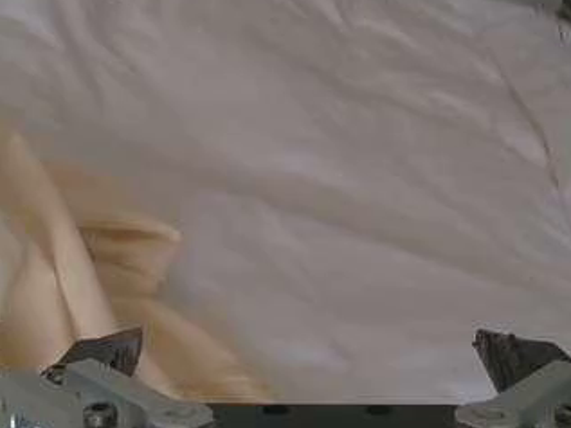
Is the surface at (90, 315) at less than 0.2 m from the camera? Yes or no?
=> no
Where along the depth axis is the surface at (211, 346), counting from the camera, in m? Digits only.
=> 0.402
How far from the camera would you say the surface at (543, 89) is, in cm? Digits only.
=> 104.5
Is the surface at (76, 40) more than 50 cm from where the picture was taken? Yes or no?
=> yes
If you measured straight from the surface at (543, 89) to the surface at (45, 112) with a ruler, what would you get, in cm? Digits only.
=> 76.1
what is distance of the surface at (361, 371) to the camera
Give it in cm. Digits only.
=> 44.9
